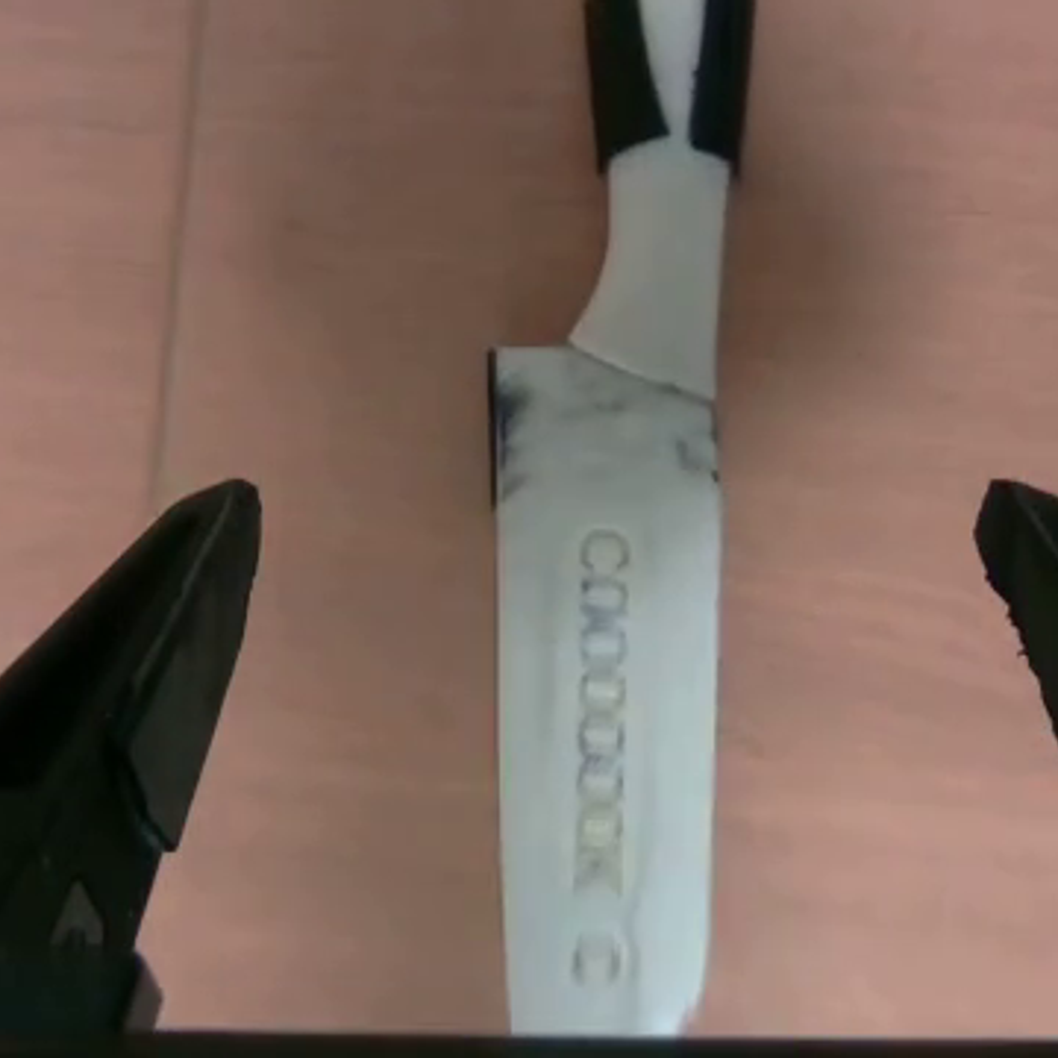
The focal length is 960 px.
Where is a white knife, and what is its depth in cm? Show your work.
Pixel: (606, 486)
Edges: (496, 510), (719, 521)
Apparent span = sqrt((719 - 496)^2 + (521 - 510)^2) = 223 px
True span: about 4.7 cm
Distance = focal length * true span / apparent span = 960 * 4.7 / 223 = 20.2 cm
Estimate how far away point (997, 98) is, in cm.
21.1
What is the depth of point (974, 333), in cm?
21.1
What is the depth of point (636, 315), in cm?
19.4
